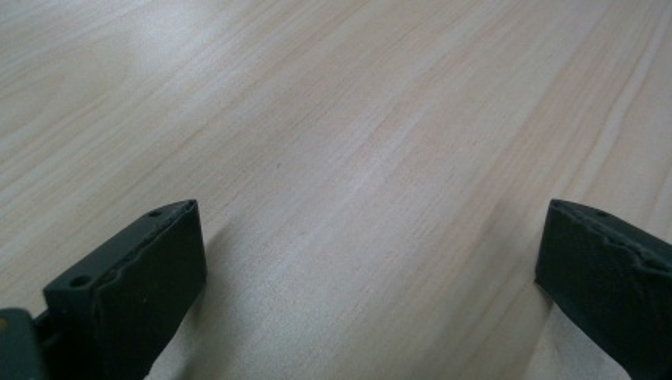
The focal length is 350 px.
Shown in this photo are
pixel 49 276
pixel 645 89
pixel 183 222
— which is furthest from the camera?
pixel 645 89

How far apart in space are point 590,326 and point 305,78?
4.53 inches

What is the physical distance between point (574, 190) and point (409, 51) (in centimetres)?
7.9

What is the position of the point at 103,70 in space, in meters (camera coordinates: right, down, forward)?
(-0.093, -0.048, 0.137)

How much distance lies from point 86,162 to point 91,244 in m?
0.031

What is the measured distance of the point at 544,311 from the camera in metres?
0.094

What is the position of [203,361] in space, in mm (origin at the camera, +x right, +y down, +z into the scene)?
(-35, 45, 90)

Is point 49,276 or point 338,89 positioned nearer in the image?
point 49,276

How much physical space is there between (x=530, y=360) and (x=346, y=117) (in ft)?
0.302

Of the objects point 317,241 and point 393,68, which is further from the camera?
point 393,68

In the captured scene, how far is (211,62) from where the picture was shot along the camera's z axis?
0.138m

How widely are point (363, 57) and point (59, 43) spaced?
0.419ft

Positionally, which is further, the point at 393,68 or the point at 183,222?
the point at 393,68

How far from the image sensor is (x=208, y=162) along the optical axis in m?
0.117

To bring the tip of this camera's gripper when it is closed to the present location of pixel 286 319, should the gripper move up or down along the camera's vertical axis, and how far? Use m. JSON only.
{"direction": "down", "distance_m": 0.028}

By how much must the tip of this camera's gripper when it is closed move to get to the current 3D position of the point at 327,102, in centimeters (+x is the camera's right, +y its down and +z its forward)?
(-1.3, -4.0, 1.5)

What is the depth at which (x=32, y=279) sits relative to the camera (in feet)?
0.326

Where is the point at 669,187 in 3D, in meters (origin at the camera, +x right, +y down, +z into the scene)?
(0.108, -0.001, 0.111)

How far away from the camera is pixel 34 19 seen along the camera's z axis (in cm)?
15.0

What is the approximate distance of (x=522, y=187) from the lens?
112mm

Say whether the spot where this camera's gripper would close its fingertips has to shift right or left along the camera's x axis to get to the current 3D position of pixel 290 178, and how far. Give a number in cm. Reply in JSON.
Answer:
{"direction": "left", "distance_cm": 2.5}

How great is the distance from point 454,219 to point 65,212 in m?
0.123

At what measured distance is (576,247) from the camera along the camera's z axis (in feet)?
0.227

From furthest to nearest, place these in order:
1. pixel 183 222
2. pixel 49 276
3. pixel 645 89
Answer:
pixel 645 89, pixel 49 276, pixel 183 222

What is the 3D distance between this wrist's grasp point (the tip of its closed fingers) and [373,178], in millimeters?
12

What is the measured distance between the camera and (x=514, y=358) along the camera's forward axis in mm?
89

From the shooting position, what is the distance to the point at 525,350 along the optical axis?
90 mm
